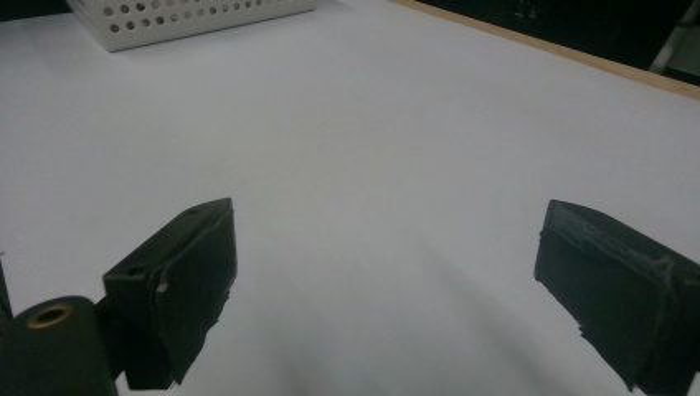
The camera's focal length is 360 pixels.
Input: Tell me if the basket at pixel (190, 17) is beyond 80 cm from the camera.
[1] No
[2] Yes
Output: 1
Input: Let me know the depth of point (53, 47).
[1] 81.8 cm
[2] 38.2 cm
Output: 2
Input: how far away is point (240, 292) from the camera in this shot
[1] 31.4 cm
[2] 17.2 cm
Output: 2
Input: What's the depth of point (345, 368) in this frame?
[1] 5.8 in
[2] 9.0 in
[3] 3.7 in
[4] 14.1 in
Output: 1
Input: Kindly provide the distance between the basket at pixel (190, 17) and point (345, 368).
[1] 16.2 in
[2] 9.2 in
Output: 1
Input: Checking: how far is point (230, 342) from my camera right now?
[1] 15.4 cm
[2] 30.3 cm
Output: 1
